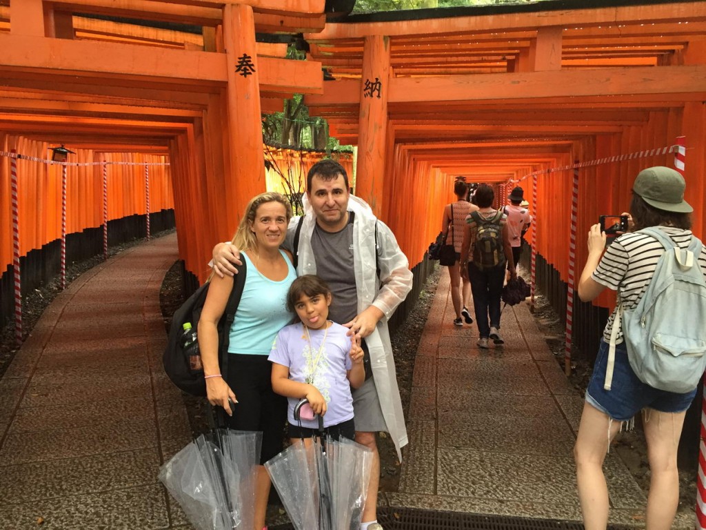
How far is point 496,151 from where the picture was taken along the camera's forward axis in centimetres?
1002

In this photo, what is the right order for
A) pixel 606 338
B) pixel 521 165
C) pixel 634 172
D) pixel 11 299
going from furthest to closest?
1. pixel 521 165
2. pixel 11 299
3. pixel 634 172
4. pixel 606 338

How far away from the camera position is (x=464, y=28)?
514 centimetres

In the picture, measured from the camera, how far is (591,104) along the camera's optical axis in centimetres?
547

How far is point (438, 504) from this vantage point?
13.3 feet

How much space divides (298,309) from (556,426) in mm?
3028

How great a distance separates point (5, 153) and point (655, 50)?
23.9ft

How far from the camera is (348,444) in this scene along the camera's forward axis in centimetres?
313

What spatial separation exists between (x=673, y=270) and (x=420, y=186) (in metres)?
10.4

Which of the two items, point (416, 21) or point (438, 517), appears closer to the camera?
point (438, 517)

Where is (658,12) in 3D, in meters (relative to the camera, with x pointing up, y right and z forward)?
(1.72, 2.07, 4.67)

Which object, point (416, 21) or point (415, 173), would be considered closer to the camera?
point (416, 21)

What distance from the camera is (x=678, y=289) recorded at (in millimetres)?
2898

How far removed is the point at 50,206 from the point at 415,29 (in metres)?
9.98

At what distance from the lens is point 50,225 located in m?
13.3

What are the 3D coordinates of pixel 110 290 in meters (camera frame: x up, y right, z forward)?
(-0.46, -4.41, 12.51)

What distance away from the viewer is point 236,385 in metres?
3.19

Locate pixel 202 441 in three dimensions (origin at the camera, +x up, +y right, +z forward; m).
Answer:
(-0.80, -0.68, 3.11)

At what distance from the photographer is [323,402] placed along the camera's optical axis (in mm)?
3098

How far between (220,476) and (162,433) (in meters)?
2.26

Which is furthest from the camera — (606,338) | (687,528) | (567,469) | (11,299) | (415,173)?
(415,173)

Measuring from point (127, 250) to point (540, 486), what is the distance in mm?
17134

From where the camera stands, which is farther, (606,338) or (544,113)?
(544,113)
